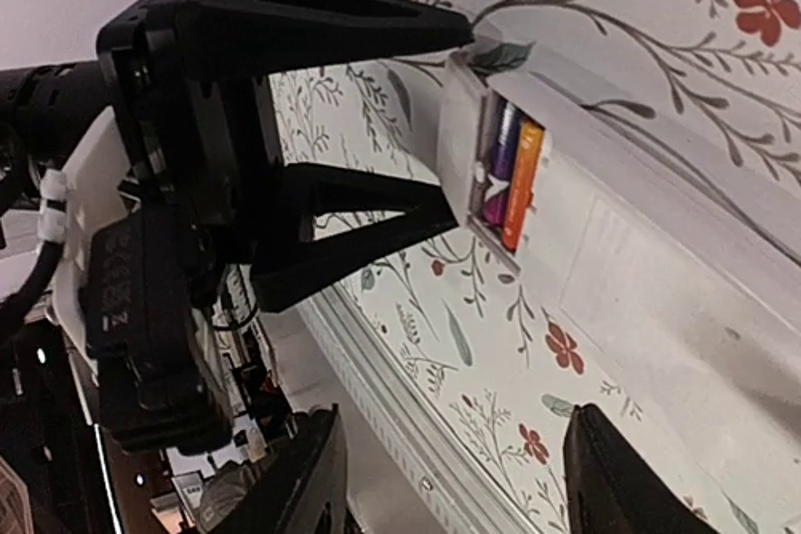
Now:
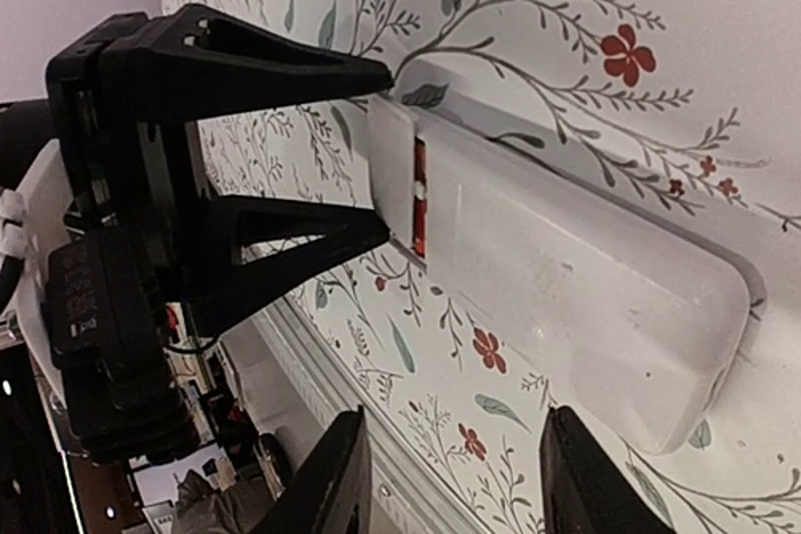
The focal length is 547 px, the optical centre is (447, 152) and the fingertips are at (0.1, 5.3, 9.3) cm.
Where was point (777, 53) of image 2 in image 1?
out of view
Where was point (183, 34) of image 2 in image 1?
out of view
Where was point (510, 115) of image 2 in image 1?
[613, 80]
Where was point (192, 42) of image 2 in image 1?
out of view
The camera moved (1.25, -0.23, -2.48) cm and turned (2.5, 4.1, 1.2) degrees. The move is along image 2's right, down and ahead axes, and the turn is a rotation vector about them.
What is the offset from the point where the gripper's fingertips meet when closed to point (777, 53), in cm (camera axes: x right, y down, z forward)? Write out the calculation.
Match in image 1: out of view, so can't triangulate
Depth: about 9.0 cm
Right of the camera: about 6.3 cm
Down from the camera: about -1.9 cm
From the fingertips = (right, down, depth) - fingertips = (6.3, -1.9, 9.0) - (0.1, 5.3, 9.3) = (6.2, -7.2, -0.3) cm
If I closed now, would that point be between the fingertips? no
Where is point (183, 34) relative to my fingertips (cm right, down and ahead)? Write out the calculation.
Match in image 1: out of view, so can't triangulate
Depth: about 15.3 cm
Right of the camera: about -8.2 cm
Down from the camera: about -3.6 cm
From the fingertips = (right, down, depth) - fingertips = (-8.2, -3.6, 15.3) - (0.1, 5.3, 9.3) = (-8.3, -8.9, 6.0) cm
If I closed now, would that point be between the fingertips? no
